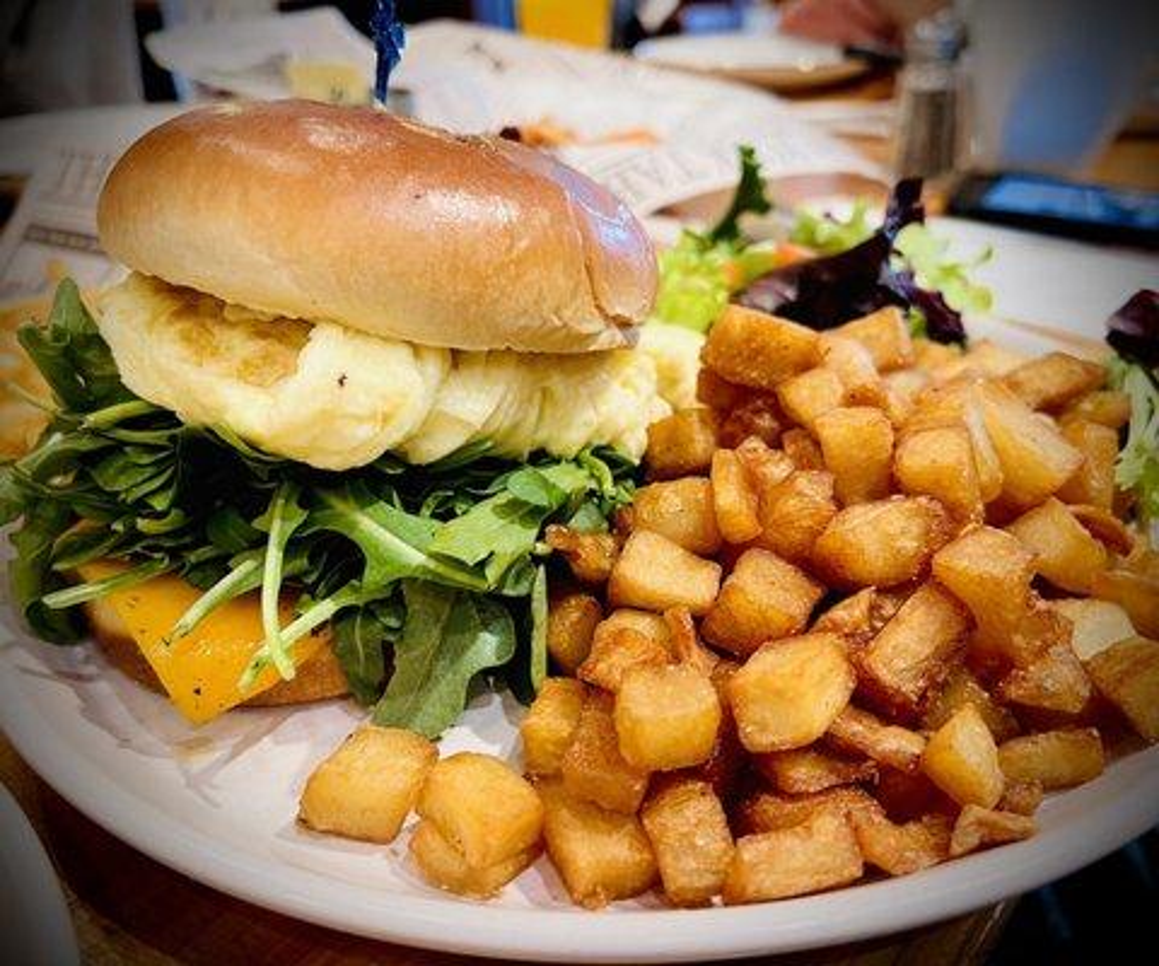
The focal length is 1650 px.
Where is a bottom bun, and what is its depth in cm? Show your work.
Position in the image: (281, 694)
Endpoints: (92, 636), (348, 691)
Apparent size = √((348 − 92)² + (691 − 636)²) = 262 px
True size ≈ 5.8 cm
Distance = focal length × true size ÷ apparent size = 1650 × 5.8 ÷ 262 = 36.5 cm
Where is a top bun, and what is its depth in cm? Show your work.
Position in the image: (382, 228)
Endpoints: (112, 179), (653, 276)
Apparent size = √((653 − 112)² + (276 − 179)²) = 550 px
True size ≈ 11.6 cm
Distance = focal length × true size ÷ apparent size = 1650 × 11.6 ÷ 550 = 34.8 cm
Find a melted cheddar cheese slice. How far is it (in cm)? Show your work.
Position in the image: (204, 648)
Endpoints: (80, 573), (274, 684)
Apparent size = √((274 − 80)² + (684 − 573)²) = 224 px
True size ≈ 4.7 cm
Distance = focal length × true size ÷ apparent size = 1650 × 4.7 ÷ 224 = 34.6 cm
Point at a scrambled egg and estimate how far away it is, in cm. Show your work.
Position in the image: (375, 382)
Endpoints: (114, 353), (684, 402)
Apparent size = √((684 − 114)² + (402 − 353)²) = 572 px
True size ≈ 12.2 cm
Distance = focal length × true size ÷ apparent size = 1650 × 12.2 ÷ 572 = 35.2 cm
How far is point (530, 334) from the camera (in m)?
0.365
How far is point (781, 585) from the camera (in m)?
0.343
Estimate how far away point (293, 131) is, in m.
0.352
